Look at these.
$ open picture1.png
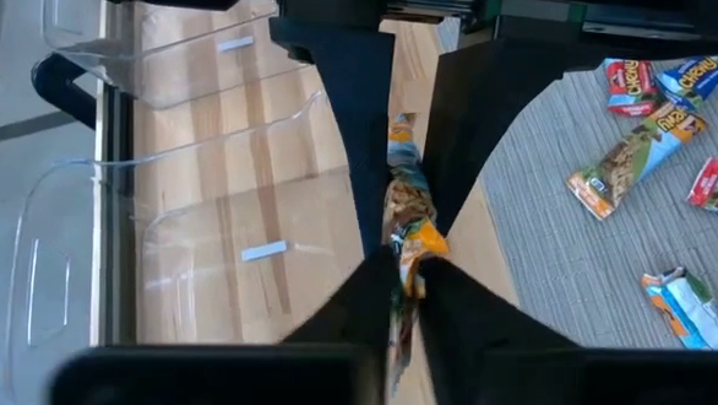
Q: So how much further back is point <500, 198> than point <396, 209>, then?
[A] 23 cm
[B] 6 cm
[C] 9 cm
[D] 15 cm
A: [A]
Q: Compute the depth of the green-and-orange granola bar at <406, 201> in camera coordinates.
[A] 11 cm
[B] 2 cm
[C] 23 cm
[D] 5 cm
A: [A]
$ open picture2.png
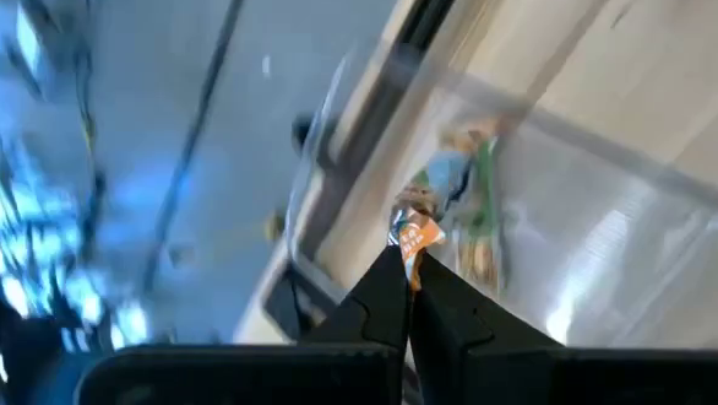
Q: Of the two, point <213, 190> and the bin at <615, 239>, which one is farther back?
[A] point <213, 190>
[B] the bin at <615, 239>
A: [A]
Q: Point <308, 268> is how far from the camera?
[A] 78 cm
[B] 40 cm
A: [B]
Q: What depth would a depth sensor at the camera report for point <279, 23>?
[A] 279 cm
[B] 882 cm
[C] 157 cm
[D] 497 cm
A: [C]
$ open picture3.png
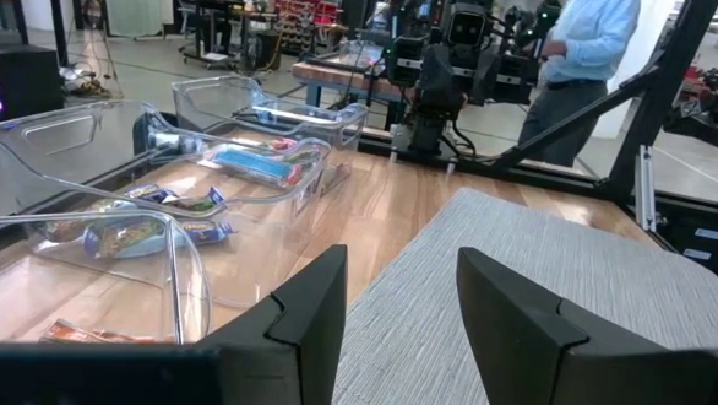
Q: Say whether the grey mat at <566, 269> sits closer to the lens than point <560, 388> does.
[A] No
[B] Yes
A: [A]
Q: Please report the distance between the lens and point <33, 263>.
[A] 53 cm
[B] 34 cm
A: [B]
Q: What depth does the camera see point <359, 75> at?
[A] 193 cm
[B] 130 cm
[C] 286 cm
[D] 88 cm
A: [A]
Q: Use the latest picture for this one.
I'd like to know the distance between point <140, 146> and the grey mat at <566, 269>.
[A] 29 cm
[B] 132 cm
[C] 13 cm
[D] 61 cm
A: [D]
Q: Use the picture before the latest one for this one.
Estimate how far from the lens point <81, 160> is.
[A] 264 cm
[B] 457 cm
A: [A]
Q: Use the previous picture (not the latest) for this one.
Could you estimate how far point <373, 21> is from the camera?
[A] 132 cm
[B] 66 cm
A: [A]
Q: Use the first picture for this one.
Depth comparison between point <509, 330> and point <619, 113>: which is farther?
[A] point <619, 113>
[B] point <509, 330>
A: [A]
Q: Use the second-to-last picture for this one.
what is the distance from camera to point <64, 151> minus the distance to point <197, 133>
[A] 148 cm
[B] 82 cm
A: [B]
